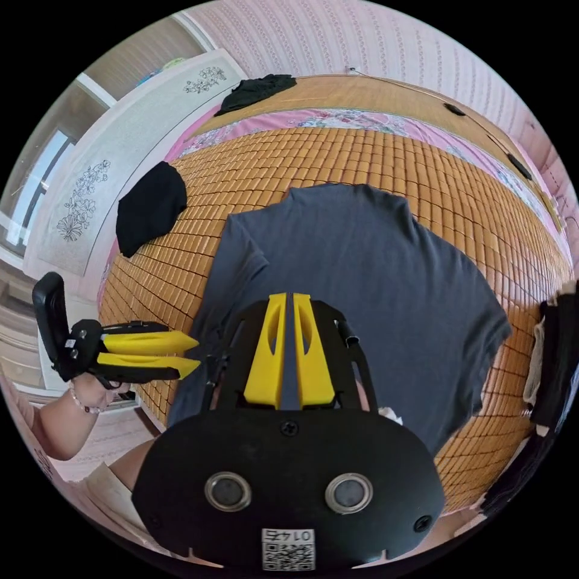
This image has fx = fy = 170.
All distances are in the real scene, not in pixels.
The segment joining the point at column 260, row 244 and the point at column 193, row 293 has a length of 0.148 meters.
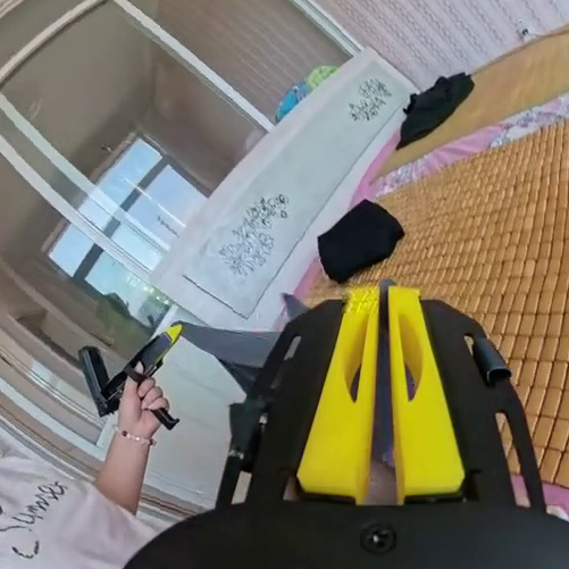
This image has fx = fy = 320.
The segment joining the point at column 357, row 39 and the point at column 408, row 59 has a length of 0.367 meters.
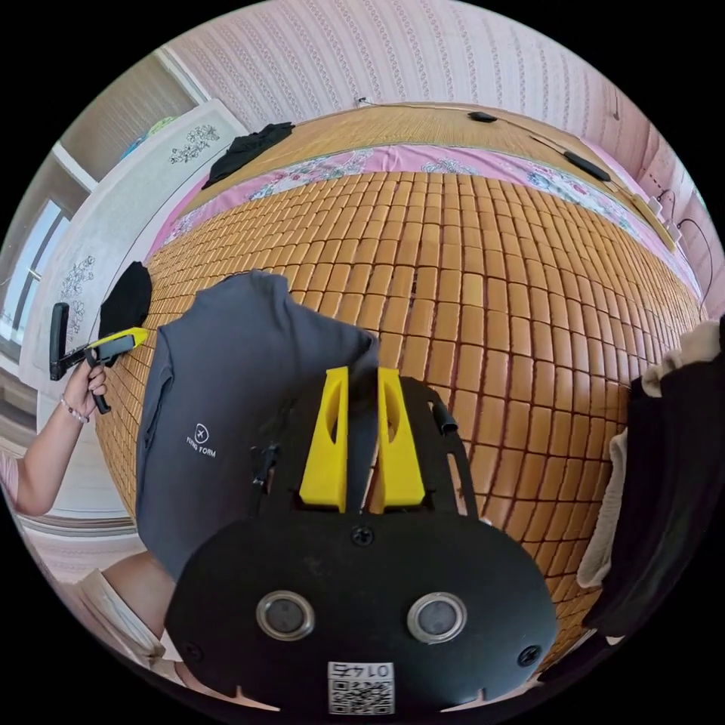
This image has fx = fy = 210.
The segment joining the point at column 381, row 198 and the point at column 499, row 226 has a length of 0.162 meters.
